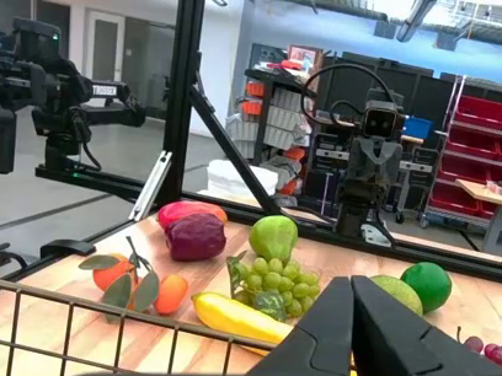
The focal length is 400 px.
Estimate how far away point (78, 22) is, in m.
4.918
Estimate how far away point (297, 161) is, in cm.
329.7
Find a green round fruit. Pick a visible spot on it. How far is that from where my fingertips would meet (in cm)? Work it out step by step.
Where the fingertips would meet: pixel (348, 291), depth ~ 10.9 cm
Green round fruit: pixel (426, 277), depth ~ 54.0 cm
Forward = object depth - fingertip depth = 54.0 - 10.9 = 43.1 cm
Right of the fingertips ~ 14.8 cm
Down from the fingertips ~ 5.5 cm
Total distance = sqrt(forward**2 + right**2 + down**2) = sqrt(43.1**2 + 14.8**2 + 5.5**2) = 45.9 cm
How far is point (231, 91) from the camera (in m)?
5.014
